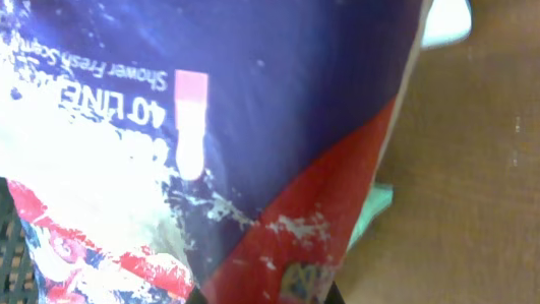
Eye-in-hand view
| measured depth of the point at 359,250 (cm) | 26 |
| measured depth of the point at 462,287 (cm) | 21 |
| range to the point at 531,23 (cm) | 21 |
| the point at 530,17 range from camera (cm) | 21 |
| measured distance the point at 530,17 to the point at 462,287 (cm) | 18 |
